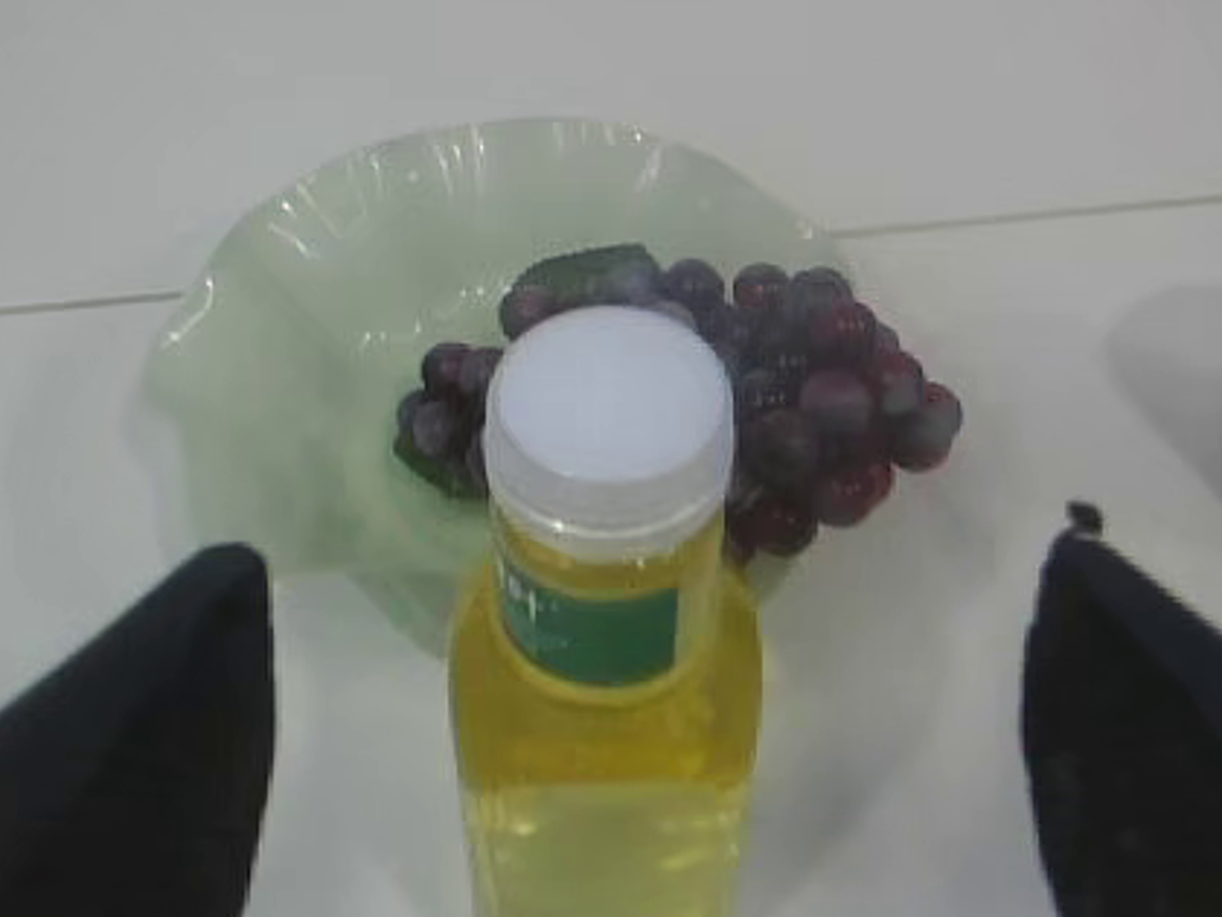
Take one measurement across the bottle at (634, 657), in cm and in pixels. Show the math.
Real size ~ 5.9 cm
Opposite edges: (452, 657), (760, 657)
Size in the image = 760 - 452 = 308 px
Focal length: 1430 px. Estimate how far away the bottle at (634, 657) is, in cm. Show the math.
Depth = focal length * real size / size in the image = 1430 * 5.9 / 308 = 27.4 cm
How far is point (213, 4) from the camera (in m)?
0.66
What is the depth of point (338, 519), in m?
0.44
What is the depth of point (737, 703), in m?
0.27
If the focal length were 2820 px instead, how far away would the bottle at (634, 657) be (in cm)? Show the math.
Depth = focal length * real size / size in the image = 2820 * 5.9 / 308 = 54.0 cm
